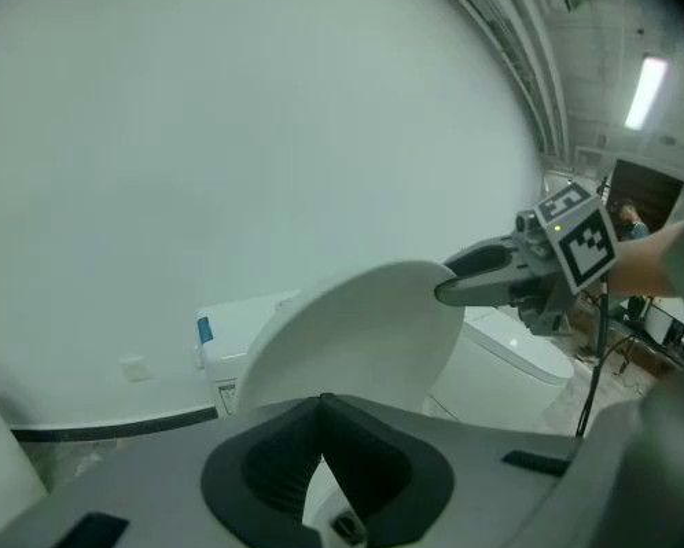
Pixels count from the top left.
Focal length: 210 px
The camera is separated from point (379, 234) by 35in.
The photo places point (467, 197) at a depth of 49in.
Seen from the camera, point (458, 157) lies at a depth of 42in.
The estimated depth of point (254, 252) from the camera is 23in.
The distance separating point (473, 377) and point (467, 197) is roughly 42in.
